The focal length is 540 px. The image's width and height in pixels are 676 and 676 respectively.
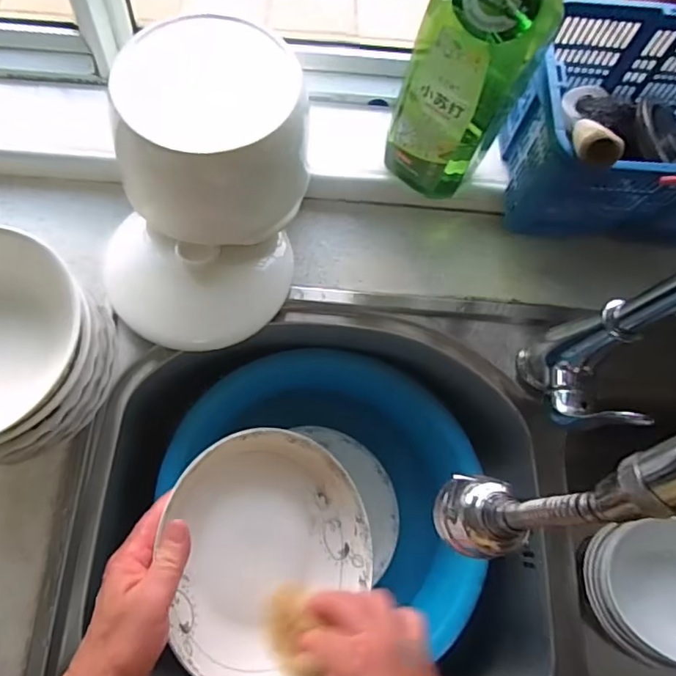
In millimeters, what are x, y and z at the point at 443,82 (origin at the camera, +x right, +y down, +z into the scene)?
(82, -205, 442)

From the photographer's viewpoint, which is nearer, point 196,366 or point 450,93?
point 450,93

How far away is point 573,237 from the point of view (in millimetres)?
611

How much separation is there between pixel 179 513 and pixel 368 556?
0.596 ft

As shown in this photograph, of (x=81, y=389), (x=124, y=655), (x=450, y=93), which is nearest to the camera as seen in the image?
(x=124, y=655)

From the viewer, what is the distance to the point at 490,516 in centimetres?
33.4

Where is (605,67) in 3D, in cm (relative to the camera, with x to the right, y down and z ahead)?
(25.8, -26.4, 55.0)

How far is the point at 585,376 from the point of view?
49.9 cm

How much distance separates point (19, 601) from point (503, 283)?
548 mm

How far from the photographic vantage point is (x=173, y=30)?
45.7cm

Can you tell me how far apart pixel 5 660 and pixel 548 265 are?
0.637 metres

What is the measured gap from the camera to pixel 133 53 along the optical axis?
44.0 cm

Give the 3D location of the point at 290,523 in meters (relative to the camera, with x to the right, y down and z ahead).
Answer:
(-0.043, 0.163, 0.476)

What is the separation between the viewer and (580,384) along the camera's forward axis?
1.634ft

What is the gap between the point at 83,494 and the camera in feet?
1.537

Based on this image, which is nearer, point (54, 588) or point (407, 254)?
point (54, 588)

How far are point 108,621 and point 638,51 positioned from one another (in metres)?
0.651

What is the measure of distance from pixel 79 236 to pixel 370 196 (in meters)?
0.312

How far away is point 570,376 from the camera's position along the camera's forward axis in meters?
0.503

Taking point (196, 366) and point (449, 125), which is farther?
point (196, 366)

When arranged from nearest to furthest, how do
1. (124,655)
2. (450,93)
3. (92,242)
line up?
(124,655) < (450,93) < (92,242)

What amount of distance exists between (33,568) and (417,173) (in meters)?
0.506

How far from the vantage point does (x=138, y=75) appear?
0.438m
